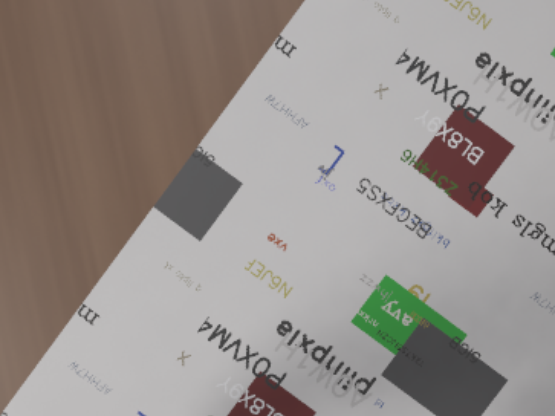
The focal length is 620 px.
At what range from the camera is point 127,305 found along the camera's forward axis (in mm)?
153

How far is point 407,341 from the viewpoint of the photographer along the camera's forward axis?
160mm

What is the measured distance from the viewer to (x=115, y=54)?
6.23 inches

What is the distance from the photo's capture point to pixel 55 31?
0.16 m

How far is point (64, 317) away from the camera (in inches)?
5.96

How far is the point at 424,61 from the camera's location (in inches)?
6.54

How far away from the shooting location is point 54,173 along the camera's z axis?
15.4 centimetres
